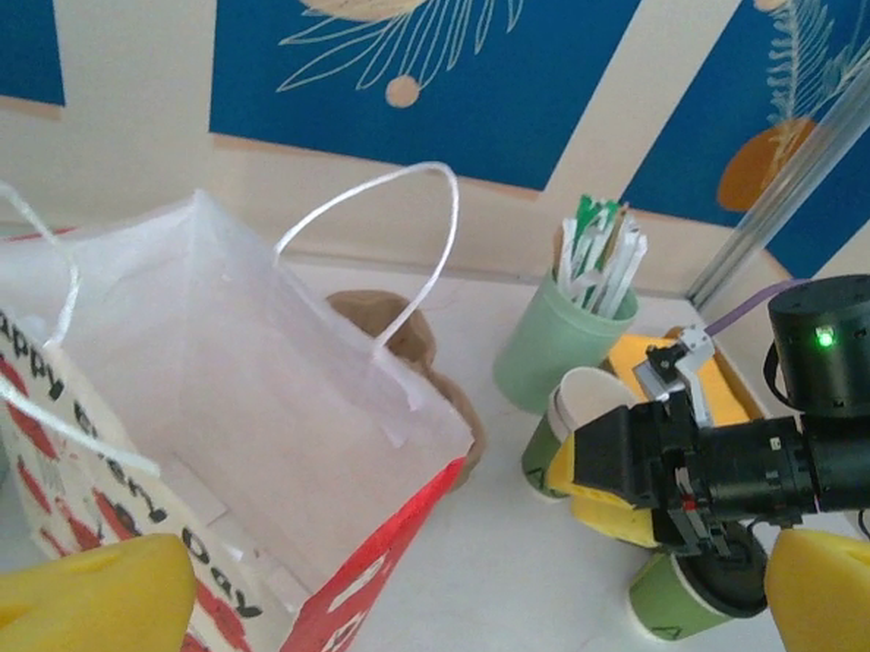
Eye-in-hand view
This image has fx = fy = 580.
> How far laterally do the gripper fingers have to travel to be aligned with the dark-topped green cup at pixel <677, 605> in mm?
Right 167 mm.
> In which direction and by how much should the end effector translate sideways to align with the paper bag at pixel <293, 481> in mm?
Left 122 mm.
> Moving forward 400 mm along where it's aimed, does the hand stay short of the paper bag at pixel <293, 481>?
No.
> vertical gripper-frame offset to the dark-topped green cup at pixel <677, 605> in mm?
Down 321 mm.
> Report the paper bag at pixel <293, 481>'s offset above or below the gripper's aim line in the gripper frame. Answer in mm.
Down 176 mm.
